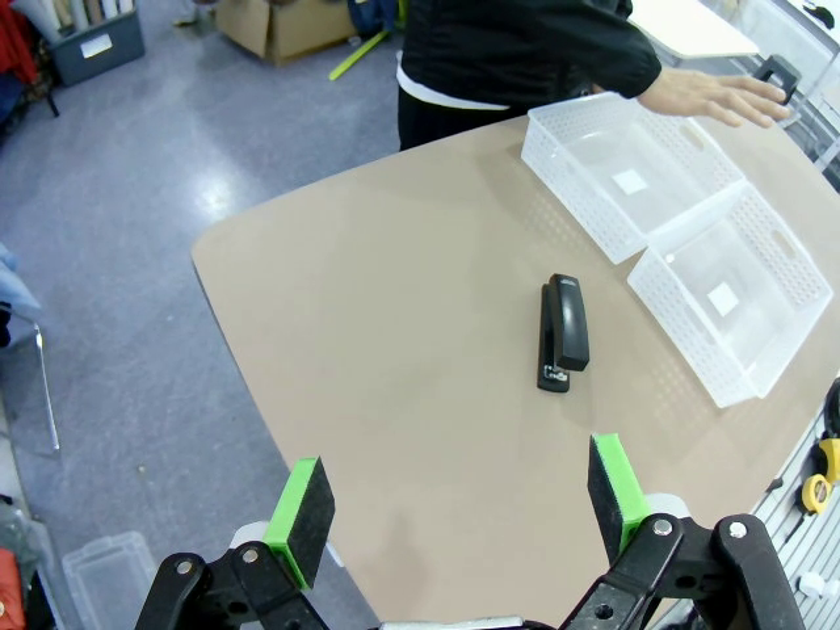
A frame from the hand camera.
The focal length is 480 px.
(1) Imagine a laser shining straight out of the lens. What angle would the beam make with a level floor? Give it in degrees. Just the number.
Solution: 62
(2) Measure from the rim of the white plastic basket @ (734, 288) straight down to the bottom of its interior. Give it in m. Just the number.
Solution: 0.072
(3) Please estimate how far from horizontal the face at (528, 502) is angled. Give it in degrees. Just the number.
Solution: 0
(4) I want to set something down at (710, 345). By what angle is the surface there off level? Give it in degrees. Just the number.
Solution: 81
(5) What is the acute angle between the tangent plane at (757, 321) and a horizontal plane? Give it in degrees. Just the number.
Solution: 1
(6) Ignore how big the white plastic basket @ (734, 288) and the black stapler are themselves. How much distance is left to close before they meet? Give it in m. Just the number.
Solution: 0.084
